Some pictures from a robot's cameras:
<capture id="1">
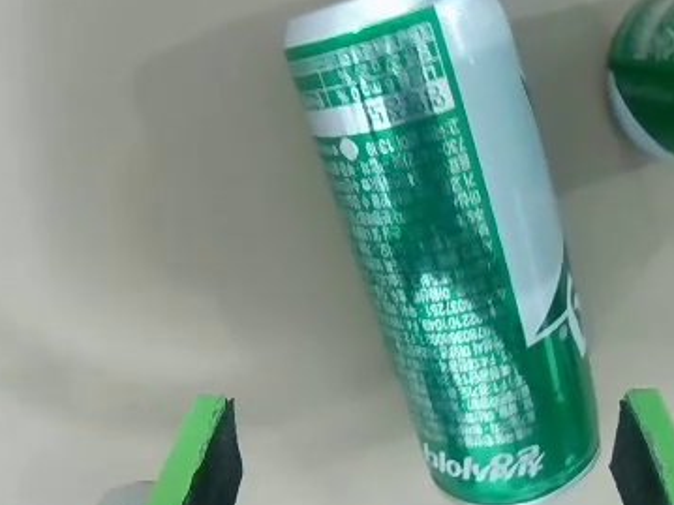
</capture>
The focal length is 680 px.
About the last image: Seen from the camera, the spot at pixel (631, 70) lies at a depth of 167 millimeters.
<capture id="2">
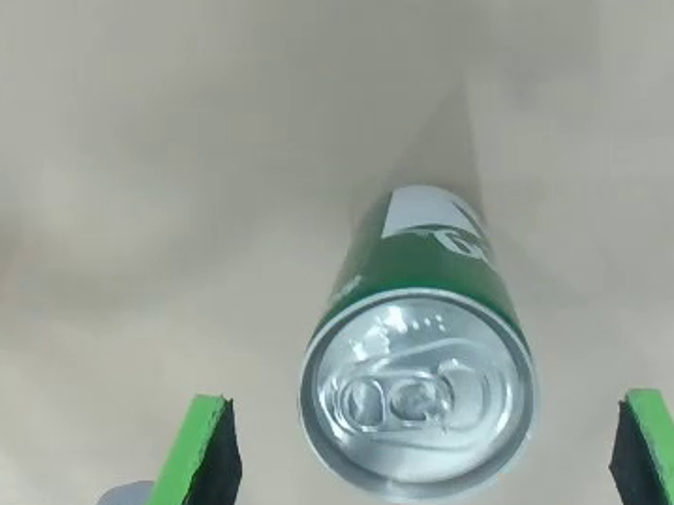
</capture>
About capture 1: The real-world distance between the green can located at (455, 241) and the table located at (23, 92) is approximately 120 millimeters.
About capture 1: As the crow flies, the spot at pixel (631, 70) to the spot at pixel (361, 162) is 84 millimeters.
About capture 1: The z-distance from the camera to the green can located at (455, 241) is 144 millimeters.
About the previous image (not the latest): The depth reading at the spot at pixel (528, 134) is 143 millimeters.
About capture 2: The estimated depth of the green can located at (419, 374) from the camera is 140 millimeters.
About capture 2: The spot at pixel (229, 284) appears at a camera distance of 282 millimeters.
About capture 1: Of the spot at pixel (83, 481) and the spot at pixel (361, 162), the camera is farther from the spot at pixel (83, 481).
